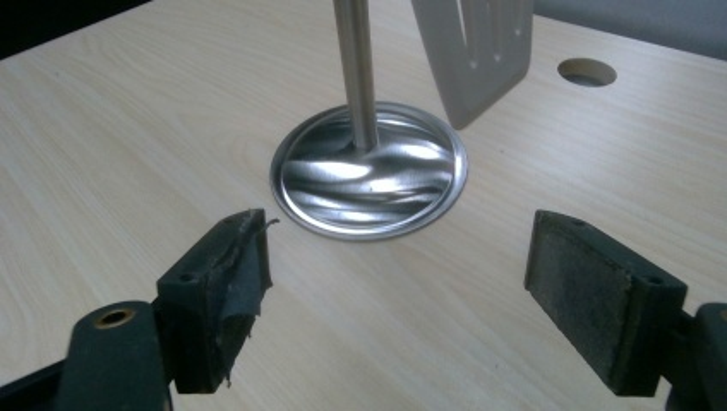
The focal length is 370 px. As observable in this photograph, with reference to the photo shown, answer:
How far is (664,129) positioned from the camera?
29.0 cm

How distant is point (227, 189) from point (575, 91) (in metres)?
0.31

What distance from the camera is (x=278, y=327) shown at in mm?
210

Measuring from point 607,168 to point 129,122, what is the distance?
1.321 feet

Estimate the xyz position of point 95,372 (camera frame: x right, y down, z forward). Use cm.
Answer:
(-3.6, 2.3, 5.0)

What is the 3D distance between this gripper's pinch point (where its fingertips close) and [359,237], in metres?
0.13

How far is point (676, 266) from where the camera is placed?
217 mm

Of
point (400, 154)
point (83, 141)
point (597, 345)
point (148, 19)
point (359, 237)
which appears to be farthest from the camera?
point (148, 19)

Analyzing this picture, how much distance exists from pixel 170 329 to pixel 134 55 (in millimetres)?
464

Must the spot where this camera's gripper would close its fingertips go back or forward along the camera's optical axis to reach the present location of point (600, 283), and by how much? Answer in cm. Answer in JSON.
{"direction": "back", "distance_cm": 3.8}

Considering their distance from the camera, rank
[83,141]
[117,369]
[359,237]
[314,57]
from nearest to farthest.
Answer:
[117,369]
[359,237]
[83,141]
[314,57]

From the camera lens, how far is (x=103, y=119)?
1.143ft

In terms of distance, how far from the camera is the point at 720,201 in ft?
0.80

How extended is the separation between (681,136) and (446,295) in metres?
0.23

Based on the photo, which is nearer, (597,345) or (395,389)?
(597,345)

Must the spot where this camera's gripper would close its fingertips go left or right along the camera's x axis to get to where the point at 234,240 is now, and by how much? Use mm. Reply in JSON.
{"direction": "left", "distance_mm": 37}

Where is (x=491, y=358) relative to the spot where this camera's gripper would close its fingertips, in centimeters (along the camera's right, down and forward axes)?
(5.8, 7.3, 8.0)

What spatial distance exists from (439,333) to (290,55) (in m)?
0.33

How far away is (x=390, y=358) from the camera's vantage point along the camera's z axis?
19.5 cm

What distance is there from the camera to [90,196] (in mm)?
287

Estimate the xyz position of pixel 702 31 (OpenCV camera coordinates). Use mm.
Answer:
(1459, -748, 1598)

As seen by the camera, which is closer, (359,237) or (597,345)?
(597,345)

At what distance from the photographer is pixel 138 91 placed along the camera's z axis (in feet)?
1.23

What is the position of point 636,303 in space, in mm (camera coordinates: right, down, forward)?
(49, 18, 66)

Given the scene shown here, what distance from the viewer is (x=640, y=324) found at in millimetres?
66

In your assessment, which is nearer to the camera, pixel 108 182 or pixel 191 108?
pixel 108 182

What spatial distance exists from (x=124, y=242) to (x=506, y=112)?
12.25 inches
